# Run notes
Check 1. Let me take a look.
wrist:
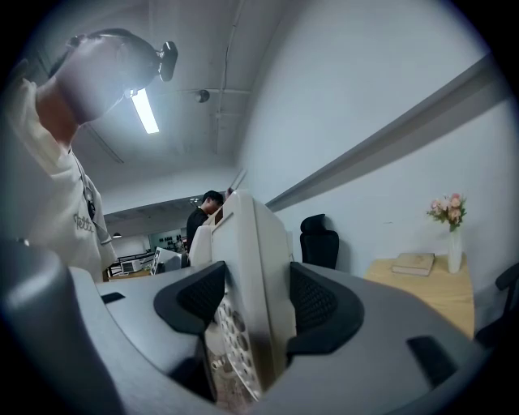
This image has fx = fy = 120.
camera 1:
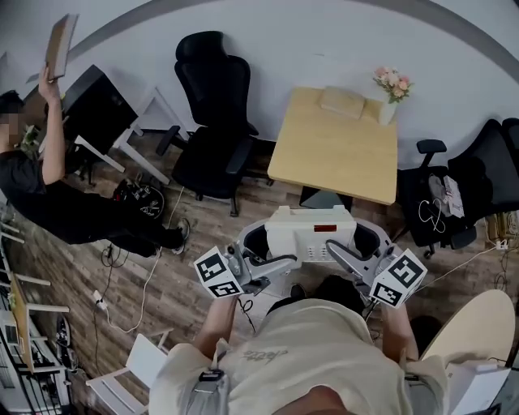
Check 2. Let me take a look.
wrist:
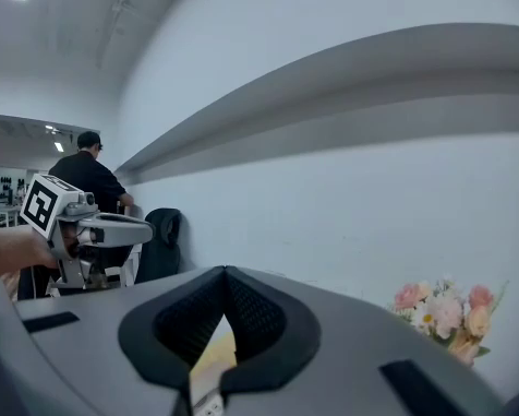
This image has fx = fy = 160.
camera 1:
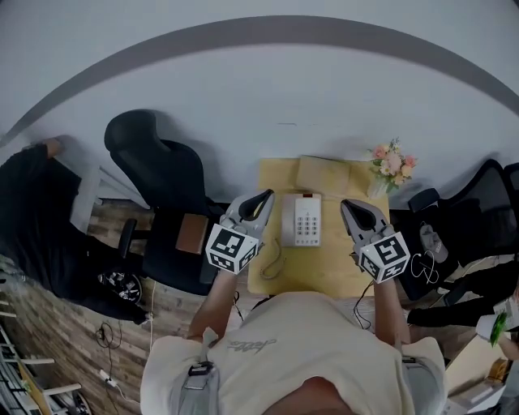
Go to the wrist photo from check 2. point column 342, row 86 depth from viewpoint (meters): 0.344
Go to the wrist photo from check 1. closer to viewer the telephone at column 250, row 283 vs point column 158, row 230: telephone at column 250, row 283
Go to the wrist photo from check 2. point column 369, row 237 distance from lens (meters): 0.367
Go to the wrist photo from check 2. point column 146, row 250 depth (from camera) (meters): 0.863
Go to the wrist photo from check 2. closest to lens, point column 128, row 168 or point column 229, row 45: point column 229, row 45
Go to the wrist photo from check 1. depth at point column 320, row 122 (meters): 0.730
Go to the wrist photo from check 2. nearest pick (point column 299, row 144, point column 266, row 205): point column 299, row 144
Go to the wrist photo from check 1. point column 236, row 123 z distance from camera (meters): 2.246
